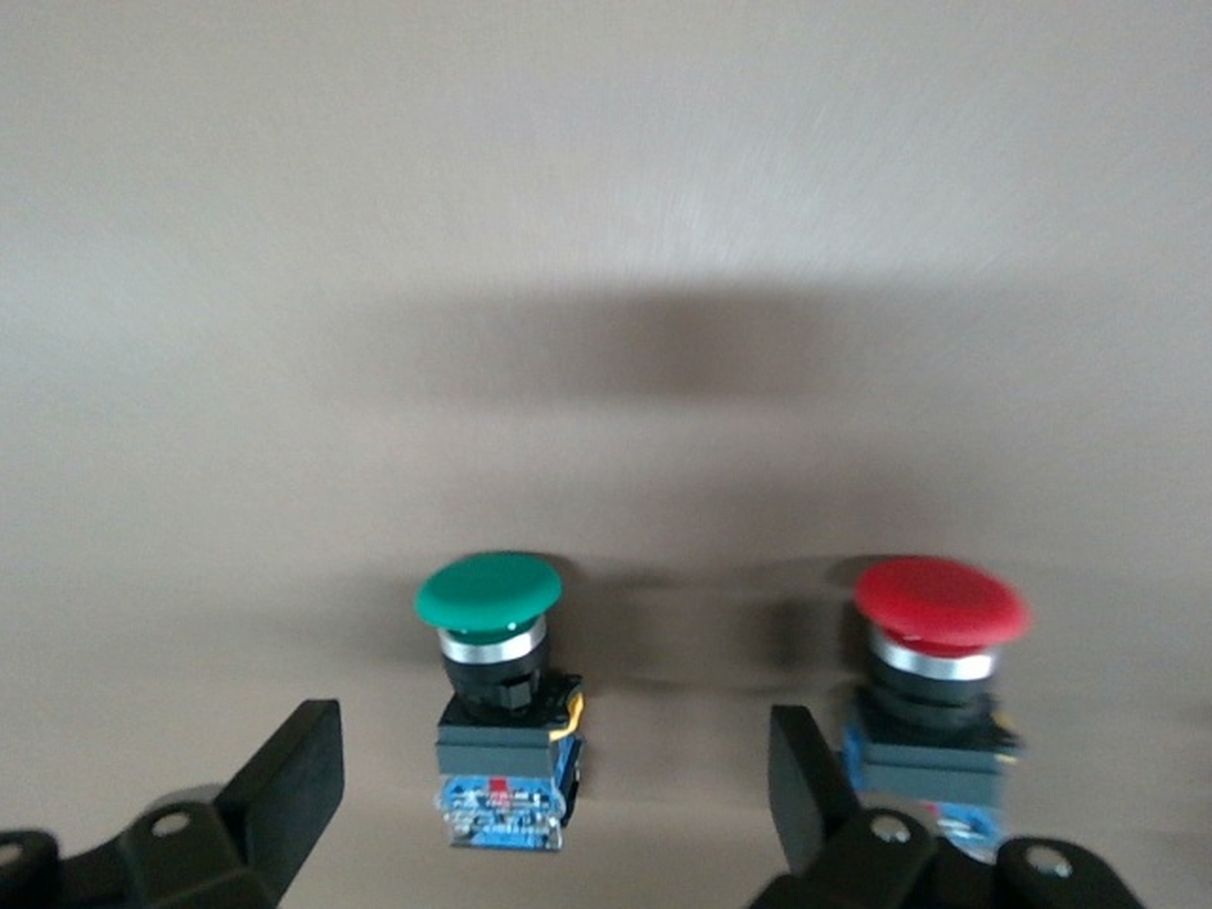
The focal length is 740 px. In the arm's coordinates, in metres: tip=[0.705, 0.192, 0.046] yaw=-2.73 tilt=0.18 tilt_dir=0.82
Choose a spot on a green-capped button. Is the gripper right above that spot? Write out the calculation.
Green-capped button: pixel (495, 694)
Spot straight below the gripper: (603, 624)
Gap right in the picture ≈ -0.025 m
Gap up in the picture ≈ -0.009 m
Picture right, in the arm's axes = (cos(yaw), sin(yaw)) = (cos(-2.73), sin(-2.73)) = (-0.916, -0.400)
Picture up, in the arm's axes = (-sin(yaw), cos(yaw)) = (0.400, -0.916)
Move = gap right × picture right + gap up × picture up = -0.025 × (-0.916, -0.400) + (-0.009) × (0.400, -0.916) = (0.019, 0.018) m
New position = tip + move = (0.705, 0.192) + (0.019, 0.018) = (0.724, 0.210) m
Distance to move = √(0.019² + 0.018²) = 0.026 m
Lined up (within 0.02 m)? 0.026 ≥ 0.02, so no
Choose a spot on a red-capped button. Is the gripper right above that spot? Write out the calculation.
Red-capped button: pixel (938, 646)
Spot straight below the gripper: (603, 624)
Gap right in the picture ≈ 0.086 m
Gap up in the picture ≈ 0.010 m (measured in the arm's xy plane; from this camera angle, the point appears below the landing spot)
Picture right, in the arm's axes = (cos(yaw), sin(yaw)) = (cos(-2.73), sin(-2.73)) = (-0.916, -0.400)
Picture up, in the arm's axes = (-sin(yaw), cos(yaw)) = (0.400, -0.916)
Move = gap right × picture right + gap up × picture up = 0.086 × (-0.916, -0.400) + 0.010 × (0.400, -0.916) = (-0.075, -0.044) m
New position = tip + move = (0.705, 0.192) + (-0.075, -0.044) = (0.630, 0.148) m
Distance to move = √((-0.075)² + (-0.044)²) = 0.087 m
Lined up (within 0.02 m)? 0.087 ≥ 0.02, so no
